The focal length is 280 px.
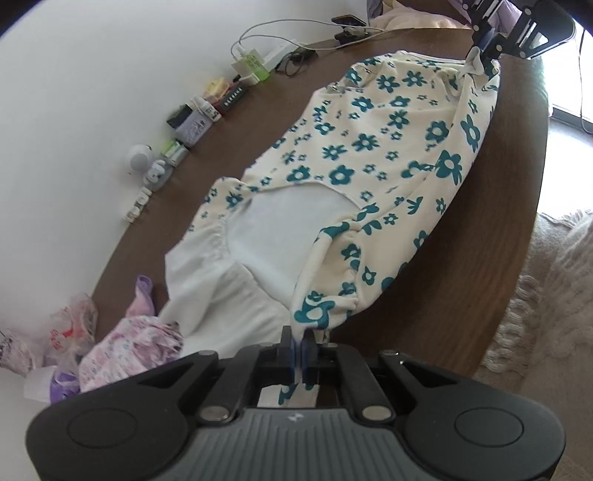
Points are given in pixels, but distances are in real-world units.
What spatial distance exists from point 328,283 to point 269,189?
0.699 ft

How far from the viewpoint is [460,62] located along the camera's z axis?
27.1cm

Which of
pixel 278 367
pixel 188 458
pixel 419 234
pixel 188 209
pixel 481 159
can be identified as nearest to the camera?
pixel 188 458

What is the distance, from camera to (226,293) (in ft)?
0.943

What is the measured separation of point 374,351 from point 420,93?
0.329 meters

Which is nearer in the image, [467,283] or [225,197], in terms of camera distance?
[467,283]

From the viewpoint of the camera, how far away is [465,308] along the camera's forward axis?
0.175m

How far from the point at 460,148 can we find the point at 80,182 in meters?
0.785

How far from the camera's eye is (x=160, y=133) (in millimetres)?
624

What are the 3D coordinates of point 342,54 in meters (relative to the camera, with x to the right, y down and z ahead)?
(0.101, -0.473, 0.464)

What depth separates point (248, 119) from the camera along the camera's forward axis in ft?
1.695

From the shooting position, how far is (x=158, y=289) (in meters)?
0.414

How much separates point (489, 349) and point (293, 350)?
143 millimetres

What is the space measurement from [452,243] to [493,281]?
0.158 feet

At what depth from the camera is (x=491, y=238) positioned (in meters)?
0.181

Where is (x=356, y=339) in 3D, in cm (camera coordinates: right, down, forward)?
(4.8, 5.6, 21.3)

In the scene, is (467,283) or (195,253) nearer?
(467,283)

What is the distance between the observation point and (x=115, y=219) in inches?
25.03

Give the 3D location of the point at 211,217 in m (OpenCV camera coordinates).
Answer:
(-0.122, -0.073, 0.377)

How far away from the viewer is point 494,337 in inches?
6.04

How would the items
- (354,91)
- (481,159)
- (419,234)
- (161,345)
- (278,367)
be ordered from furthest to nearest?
1. (354,91)
2. (161,345)
3. (481,159)
4. (419,234)
5. (278,367)

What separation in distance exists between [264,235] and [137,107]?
0.592 metres

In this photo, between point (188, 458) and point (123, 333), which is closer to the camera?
point (188, 458)
